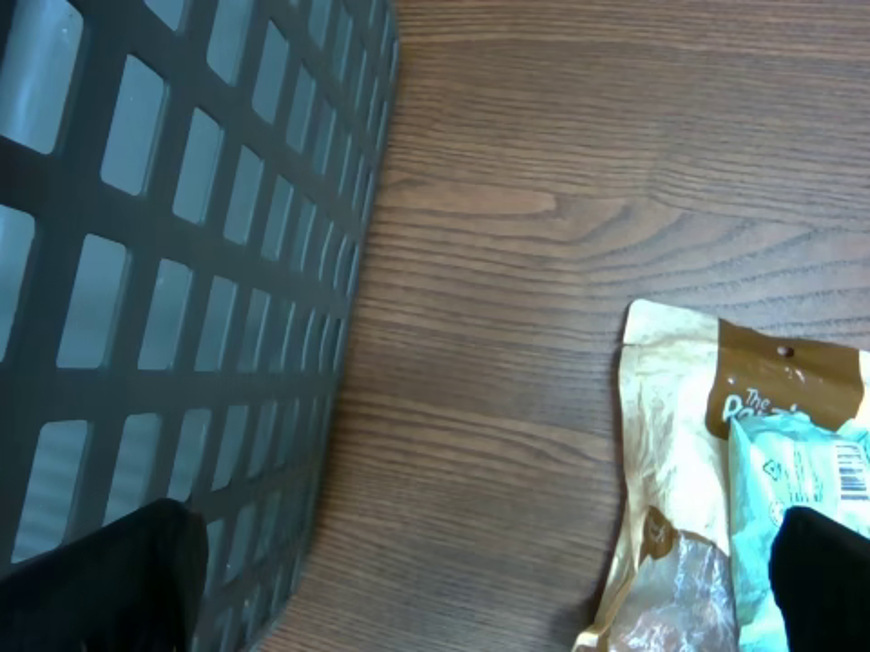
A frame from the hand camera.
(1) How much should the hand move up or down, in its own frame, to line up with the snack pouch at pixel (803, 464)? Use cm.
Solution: down 8.8 cm
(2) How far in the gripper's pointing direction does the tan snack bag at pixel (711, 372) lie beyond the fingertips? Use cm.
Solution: around 16.5 cm
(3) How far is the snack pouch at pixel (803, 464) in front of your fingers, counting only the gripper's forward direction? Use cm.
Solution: around 12.5 cm
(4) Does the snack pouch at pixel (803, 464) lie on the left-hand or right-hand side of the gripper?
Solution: right
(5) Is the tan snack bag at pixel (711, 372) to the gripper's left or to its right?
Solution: right
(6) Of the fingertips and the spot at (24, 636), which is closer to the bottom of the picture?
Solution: the spot at (24, 636)
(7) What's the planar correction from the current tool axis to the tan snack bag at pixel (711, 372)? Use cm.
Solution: right 10.9 cm, then down 6.6 cm
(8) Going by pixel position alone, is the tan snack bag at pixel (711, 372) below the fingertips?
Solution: no
